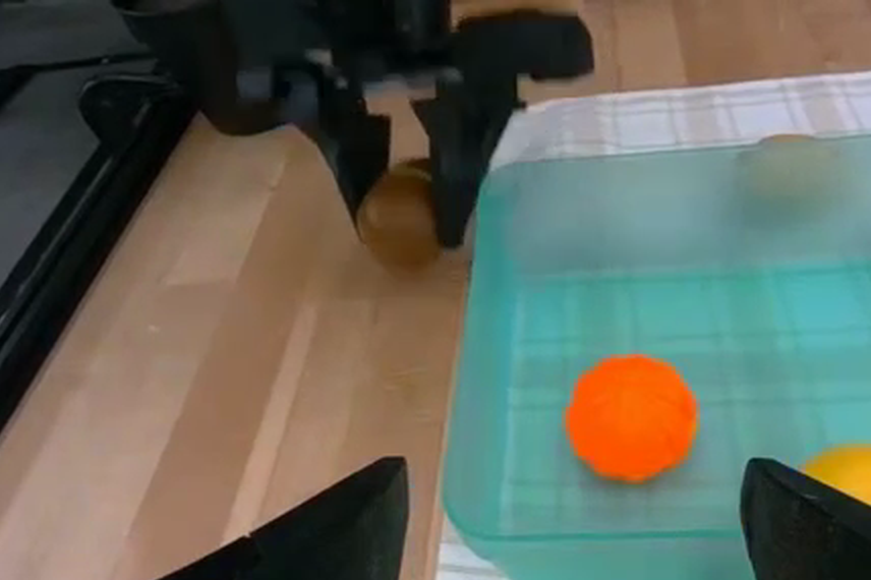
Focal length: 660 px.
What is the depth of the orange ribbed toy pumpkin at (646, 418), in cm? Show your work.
Real size ~ 5.0 cm
Edges: (566, 418), (694, 418)
Size in the image = 694 - 566 = 128 px
Distance from the camera = focal length * real size / size in the image = 660 * 5.0 / 128 = 25.8 cm
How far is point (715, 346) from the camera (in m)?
0.312
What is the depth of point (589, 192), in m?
0.318
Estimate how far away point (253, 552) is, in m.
0.071
